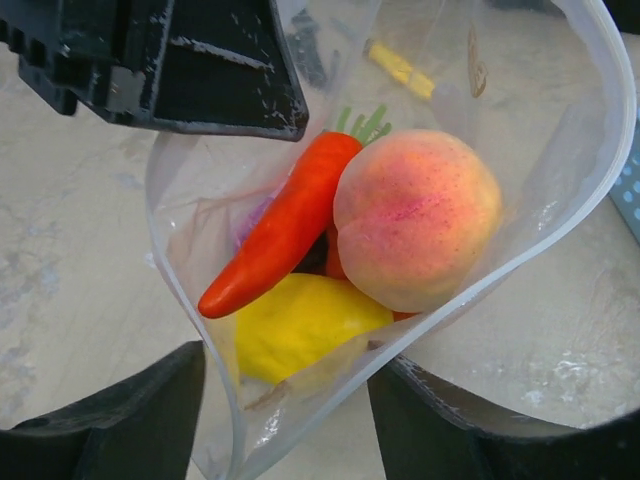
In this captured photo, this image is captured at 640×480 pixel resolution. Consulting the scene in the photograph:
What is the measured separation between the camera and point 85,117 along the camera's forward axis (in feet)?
1.53

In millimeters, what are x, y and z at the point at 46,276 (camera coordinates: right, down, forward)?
(-266, 35, 402)

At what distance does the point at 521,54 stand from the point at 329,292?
1.103 feet

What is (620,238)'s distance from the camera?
1.137ft

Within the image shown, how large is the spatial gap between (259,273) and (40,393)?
316 mm

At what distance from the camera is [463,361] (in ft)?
1.08

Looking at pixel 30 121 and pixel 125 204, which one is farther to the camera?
pixel 30 121

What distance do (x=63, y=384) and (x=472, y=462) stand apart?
399mm

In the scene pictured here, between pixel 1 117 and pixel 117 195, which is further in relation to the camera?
pixel 1 117

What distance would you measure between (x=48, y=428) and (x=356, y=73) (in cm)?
43.0

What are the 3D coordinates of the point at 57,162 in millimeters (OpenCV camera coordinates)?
(-285, -84, 450)

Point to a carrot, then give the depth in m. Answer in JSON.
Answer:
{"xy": [283, 225], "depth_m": 0.186}

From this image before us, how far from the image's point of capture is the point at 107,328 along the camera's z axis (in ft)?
1.23

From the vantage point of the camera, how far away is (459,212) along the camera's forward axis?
0.17 m

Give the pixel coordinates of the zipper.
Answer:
(508, 270)

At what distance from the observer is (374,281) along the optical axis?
0.18 m

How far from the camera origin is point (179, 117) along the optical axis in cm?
12.8

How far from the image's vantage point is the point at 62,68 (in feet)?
0.29

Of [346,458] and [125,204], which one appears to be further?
[125,204]
